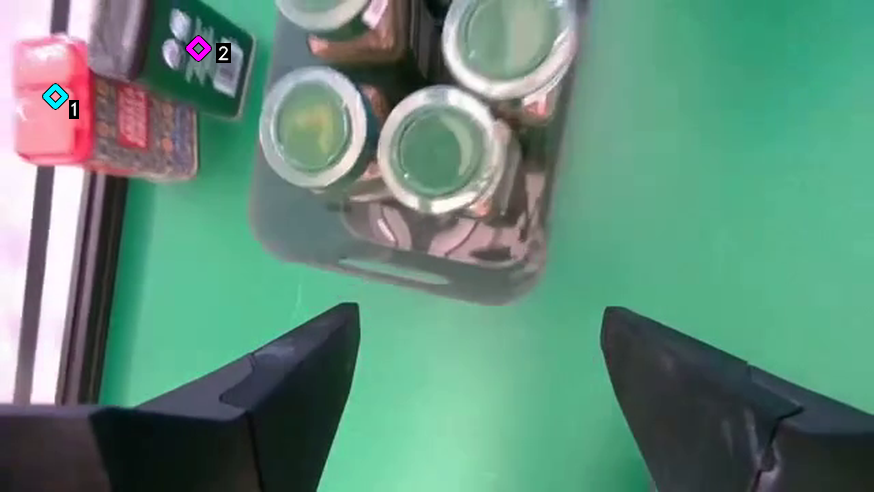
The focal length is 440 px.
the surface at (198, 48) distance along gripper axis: 17.6 cm
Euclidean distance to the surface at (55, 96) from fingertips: 26.1 cm
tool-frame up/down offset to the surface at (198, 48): Up by 7.8 cm
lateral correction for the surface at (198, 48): Left by 14.8 cm
